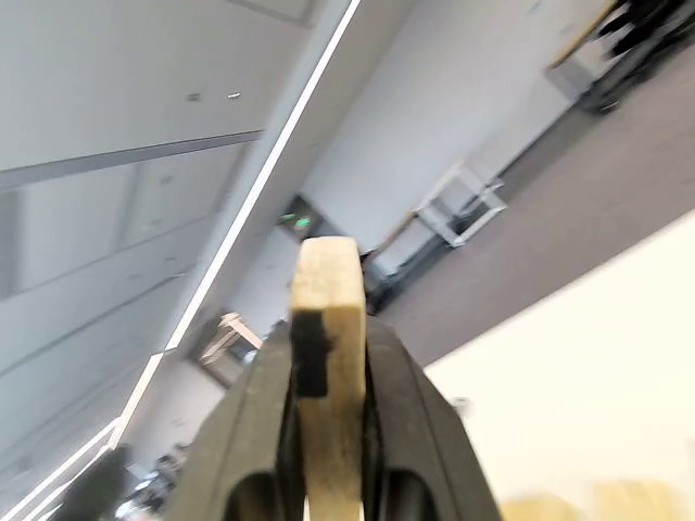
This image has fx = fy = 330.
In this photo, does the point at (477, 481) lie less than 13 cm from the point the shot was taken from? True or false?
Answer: True.
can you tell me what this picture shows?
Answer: it's a tilted, blurry view of a big indoor room with strip lights on the ceiling, and a dark gripper in front holding a wooden block with a black mark on it.
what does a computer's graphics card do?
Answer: it works out the images and video that get shown on the screen.
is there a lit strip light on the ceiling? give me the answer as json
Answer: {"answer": "yes"}
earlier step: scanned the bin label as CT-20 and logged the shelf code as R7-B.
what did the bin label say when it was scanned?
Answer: it said CT-20
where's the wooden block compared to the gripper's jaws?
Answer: the wooden block is in between the two dark gripper jaws.
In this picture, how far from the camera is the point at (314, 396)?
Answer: 6.5 cm.
